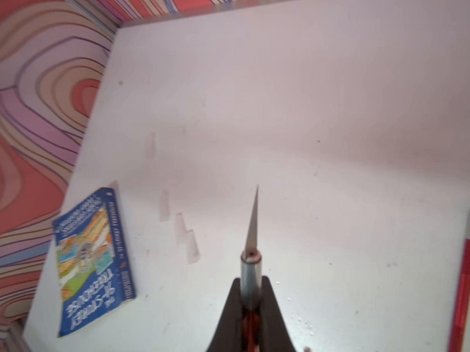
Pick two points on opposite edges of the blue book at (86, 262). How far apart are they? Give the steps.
True size: about 19.5 cm
Opposite edges: (75, 207), (97, 318)
Size in pixels = sqrt((97 - 75)^2 + (318 - 207)^2) = 113 px
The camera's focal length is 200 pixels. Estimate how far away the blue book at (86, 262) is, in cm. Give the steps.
Distance = focal length * true size / size in pixels = 200 * 19.5 / 113 = 34.5 cm
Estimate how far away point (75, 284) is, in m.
0.341
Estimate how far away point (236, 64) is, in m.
0.323
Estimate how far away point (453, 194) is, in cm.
18.7
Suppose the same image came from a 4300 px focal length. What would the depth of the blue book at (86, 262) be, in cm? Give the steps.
Distance = focal length * true size / size in pixels = 4300 * 19.5 / 113 = 742.0 cm
